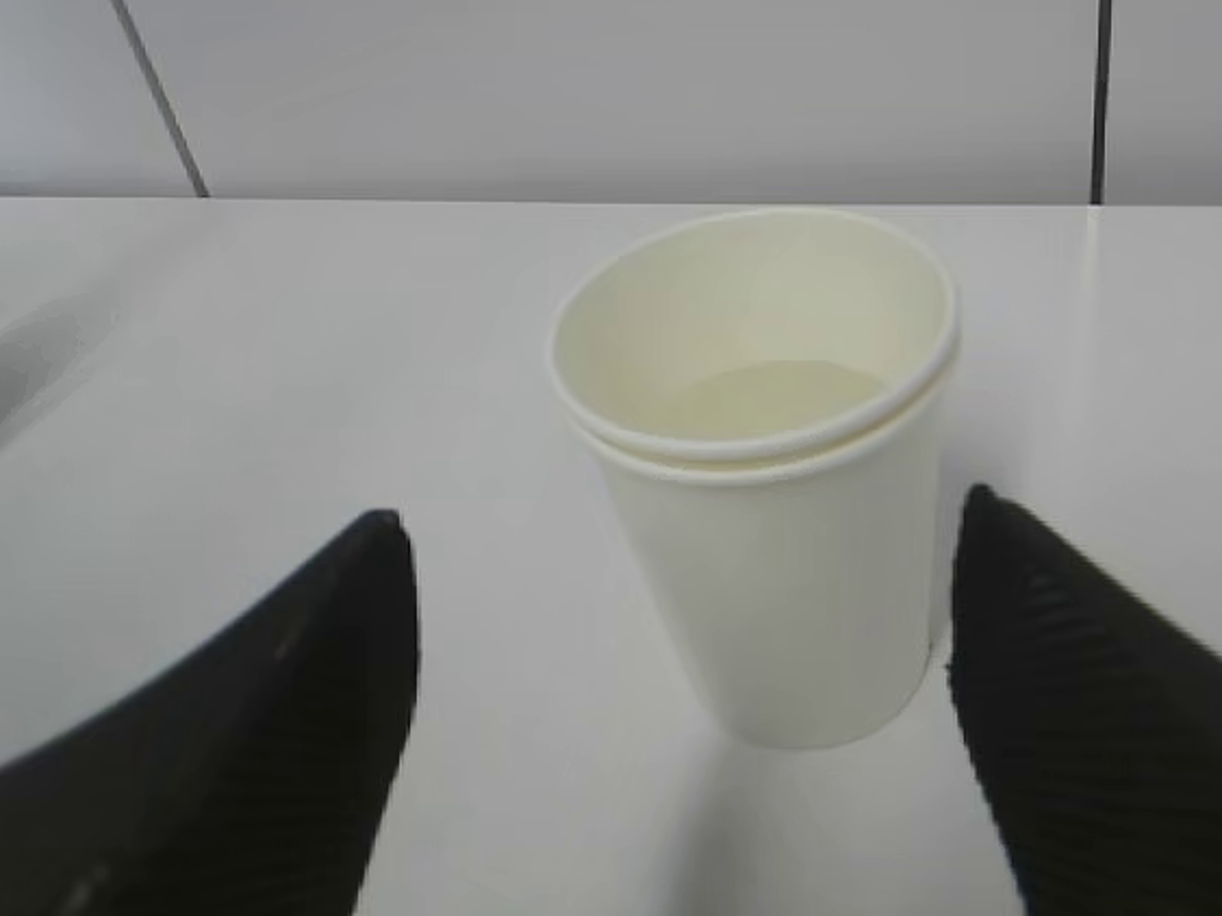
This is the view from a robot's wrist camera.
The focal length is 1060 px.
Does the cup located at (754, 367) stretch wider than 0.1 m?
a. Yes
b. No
b.
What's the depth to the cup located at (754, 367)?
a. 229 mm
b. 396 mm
a.
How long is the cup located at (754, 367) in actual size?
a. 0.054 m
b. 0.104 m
b.
